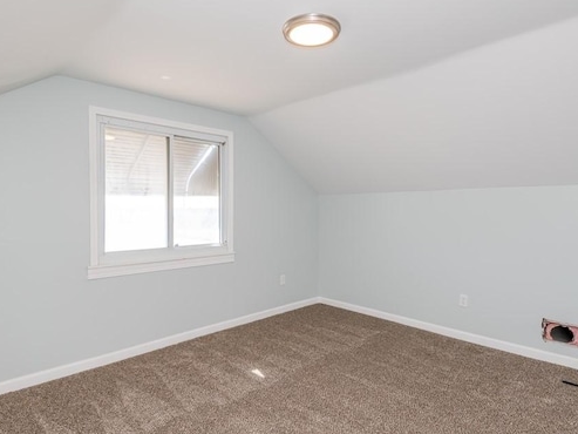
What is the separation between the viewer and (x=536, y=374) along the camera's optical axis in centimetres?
281

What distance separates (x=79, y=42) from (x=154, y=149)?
1.35m

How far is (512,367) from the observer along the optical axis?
2.93 metres

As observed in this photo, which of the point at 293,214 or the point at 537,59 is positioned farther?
the point at 293,214

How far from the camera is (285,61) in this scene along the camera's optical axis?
2471 mm

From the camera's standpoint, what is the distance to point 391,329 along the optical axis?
3837mm

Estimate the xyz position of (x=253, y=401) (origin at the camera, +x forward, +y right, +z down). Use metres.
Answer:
(2.41, -0.23, 1.19)

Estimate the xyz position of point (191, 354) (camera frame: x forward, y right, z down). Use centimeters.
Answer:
(316, -82, 117)

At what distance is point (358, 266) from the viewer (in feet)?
14.6

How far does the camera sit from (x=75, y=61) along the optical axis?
245 centimetres

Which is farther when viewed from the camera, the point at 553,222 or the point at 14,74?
the point at 553,222

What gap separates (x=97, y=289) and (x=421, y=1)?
9.56ft

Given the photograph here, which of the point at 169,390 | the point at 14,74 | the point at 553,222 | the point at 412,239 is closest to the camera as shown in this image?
the point at 14,74

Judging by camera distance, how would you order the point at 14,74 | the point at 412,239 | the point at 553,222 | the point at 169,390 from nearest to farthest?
the point at 14,74 < the point at 169,390 < the point at 553,222 < the point at 412,239

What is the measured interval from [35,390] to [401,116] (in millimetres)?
3362

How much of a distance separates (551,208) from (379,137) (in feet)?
4.93

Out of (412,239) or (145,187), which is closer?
(145,187)

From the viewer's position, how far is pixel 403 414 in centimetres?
227

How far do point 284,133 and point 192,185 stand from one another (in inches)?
43.9

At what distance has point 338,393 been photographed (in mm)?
2521

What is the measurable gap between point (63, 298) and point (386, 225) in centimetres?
314

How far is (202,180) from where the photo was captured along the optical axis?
375 cm

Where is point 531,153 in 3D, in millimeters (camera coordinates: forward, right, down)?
(2852, 1838, -483)
